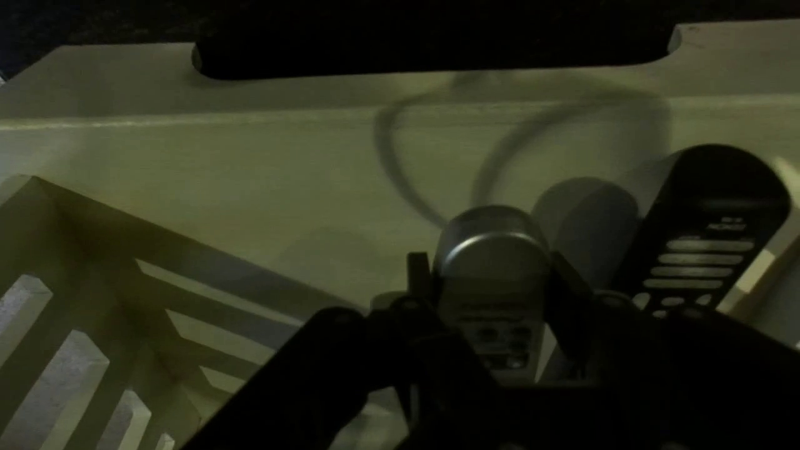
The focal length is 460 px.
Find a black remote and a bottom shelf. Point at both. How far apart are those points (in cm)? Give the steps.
Black remote: at (706, 231), depth ≈ 19.2 cm
Bottom shelf: at (249, 162), depth ≈ 20.3 cm
Difference across the image ≈ 19.7 cm
Depth difference = 20.3 − 19.2 = 1.1 cm
Straight-line distance = √(difference across the image² + depth difference²) = √(19.7² + 1.1²) = 19.7 cm
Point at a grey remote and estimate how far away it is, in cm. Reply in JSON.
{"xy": [494, 249], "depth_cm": 15.4}
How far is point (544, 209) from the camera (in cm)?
21.8
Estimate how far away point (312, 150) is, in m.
0.20
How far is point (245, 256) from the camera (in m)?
0.24
